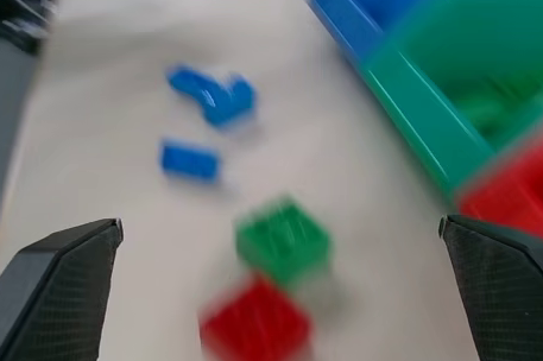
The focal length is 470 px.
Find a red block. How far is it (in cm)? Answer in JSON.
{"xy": [257, 333], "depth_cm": 16.5}
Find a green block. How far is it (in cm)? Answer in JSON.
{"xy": [283, 244], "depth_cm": 19.8}
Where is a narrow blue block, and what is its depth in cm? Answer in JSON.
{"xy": [195, 162], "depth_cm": 24.6}
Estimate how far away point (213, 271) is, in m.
0.208
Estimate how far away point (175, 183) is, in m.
0.249
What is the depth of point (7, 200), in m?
0.237
